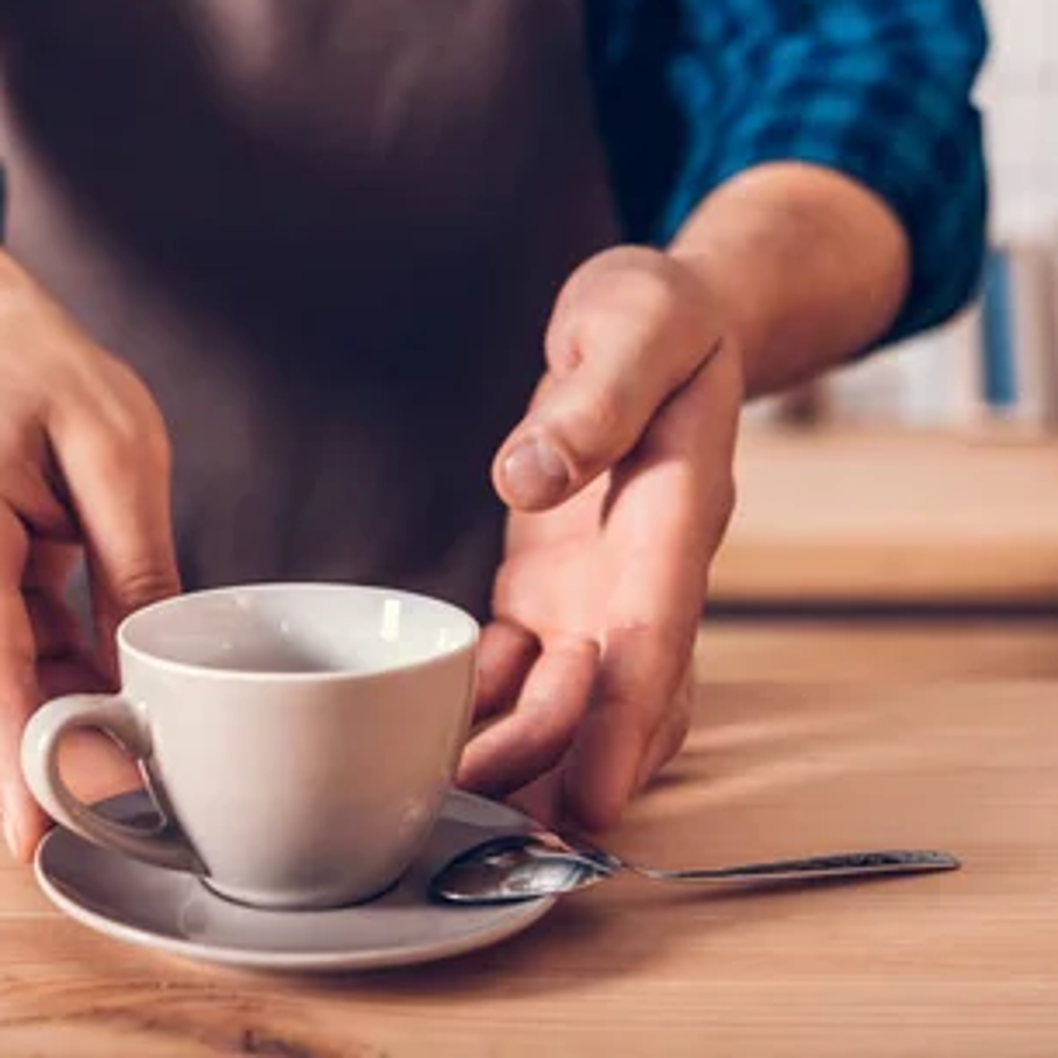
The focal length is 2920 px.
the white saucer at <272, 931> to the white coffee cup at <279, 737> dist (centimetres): 5
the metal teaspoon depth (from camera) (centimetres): 76
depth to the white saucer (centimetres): 75
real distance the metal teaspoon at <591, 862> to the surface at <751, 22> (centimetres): 59
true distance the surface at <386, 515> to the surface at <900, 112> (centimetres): 30
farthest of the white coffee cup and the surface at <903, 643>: surface at <903, 643>
